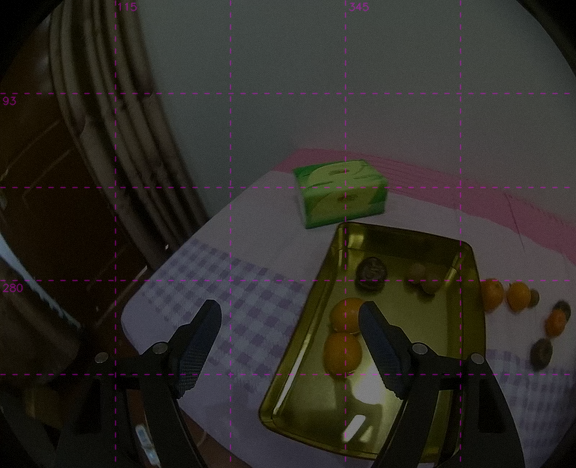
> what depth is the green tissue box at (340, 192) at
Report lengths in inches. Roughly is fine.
About 12 inches from the camera.
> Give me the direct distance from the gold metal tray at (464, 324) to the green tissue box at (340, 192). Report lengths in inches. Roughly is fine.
My estimate is 9 inches.
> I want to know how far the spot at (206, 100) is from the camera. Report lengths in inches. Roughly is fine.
The depth is 24 inches.
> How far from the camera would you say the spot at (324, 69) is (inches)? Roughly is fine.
About 15 inches.
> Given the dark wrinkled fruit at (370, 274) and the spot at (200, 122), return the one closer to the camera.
The dark wrinkled fruit at (370, 274), it seems.
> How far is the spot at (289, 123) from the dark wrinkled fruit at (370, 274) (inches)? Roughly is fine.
~19 inches
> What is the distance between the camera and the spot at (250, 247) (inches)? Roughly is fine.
About 13 inches from the camera.
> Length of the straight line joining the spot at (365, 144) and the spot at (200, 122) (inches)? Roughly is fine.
Best guess: 24 inches.
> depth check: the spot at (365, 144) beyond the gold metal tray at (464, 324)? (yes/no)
yes
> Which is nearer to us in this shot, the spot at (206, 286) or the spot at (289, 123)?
Looks like the spot at (206, 286).
